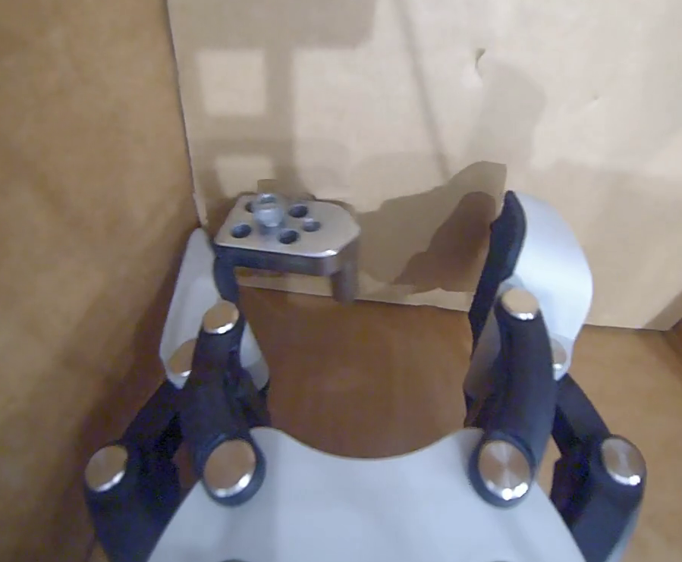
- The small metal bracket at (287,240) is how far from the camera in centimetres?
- Roughly 10.7 cm
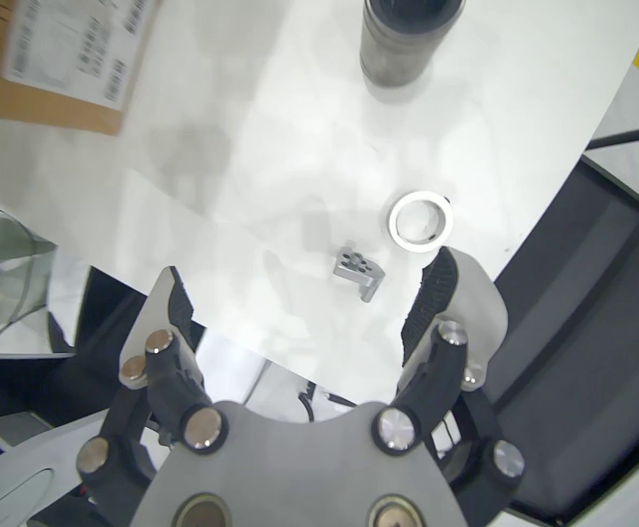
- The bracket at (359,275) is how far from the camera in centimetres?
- Roughly 20.5 cm
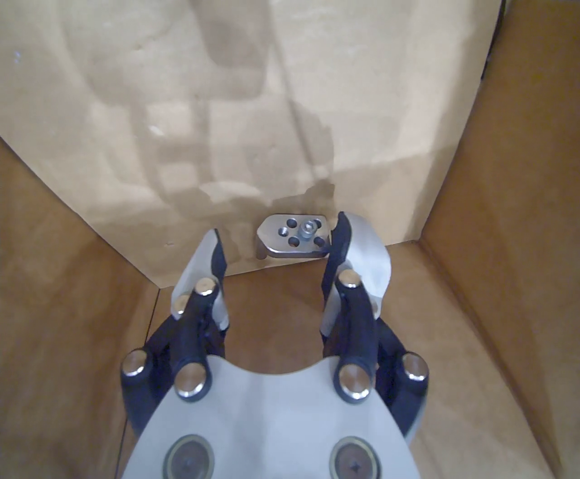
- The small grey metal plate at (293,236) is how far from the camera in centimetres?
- Roughly 12.5 cm
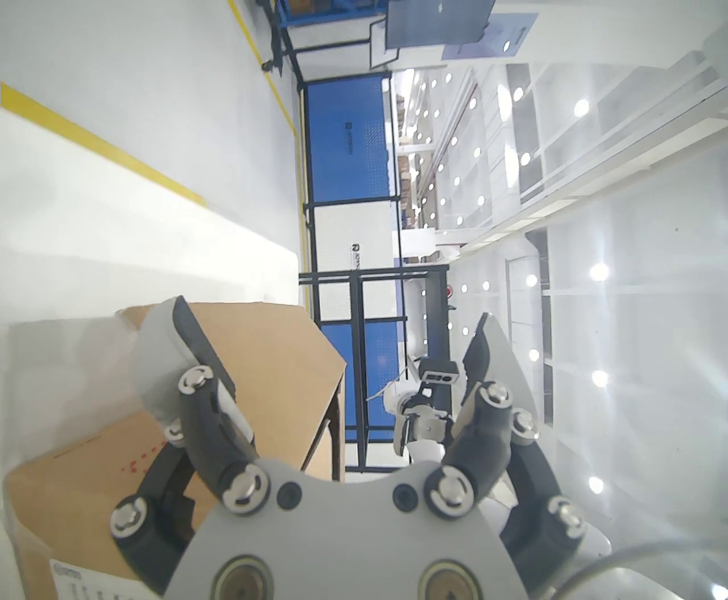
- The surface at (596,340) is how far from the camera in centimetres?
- Roughly 369.4 cm
